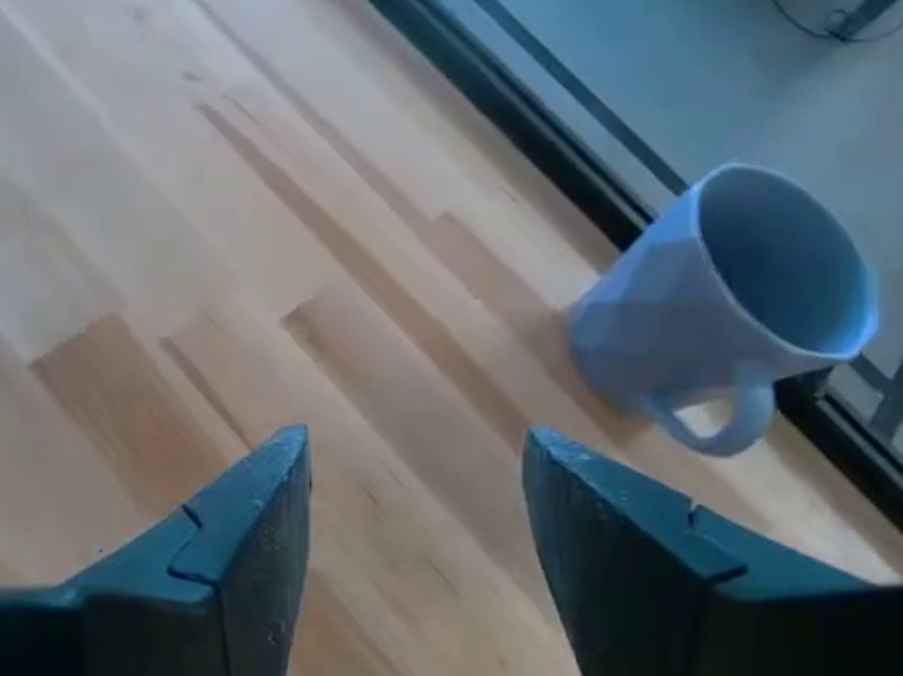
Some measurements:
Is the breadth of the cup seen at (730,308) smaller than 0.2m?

Yes.

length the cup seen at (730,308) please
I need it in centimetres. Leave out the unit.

11.5

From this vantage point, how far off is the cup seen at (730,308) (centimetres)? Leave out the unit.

22.8

